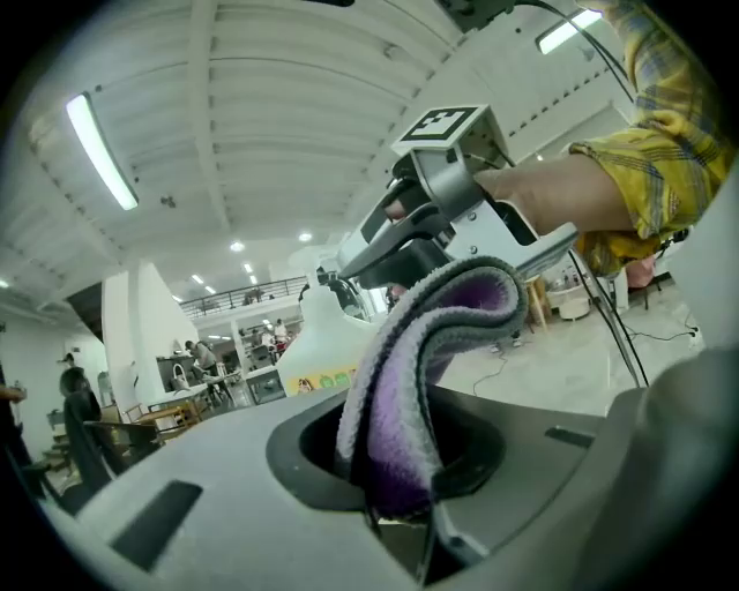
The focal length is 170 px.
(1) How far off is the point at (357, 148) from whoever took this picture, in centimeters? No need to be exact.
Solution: 176 cm.
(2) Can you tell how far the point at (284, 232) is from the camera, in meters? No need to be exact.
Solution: 2.53 m.
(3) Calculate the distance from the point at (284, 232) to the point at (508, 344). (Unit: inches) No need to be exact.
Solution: 147 in.
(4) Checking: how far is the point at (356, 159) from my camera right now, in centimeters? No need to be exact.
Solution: 194 cm.
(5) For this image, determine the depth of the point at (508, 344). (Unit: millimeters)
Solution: 2034 mm.
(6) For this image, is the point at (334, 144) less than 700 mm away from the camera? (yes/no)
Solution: No.
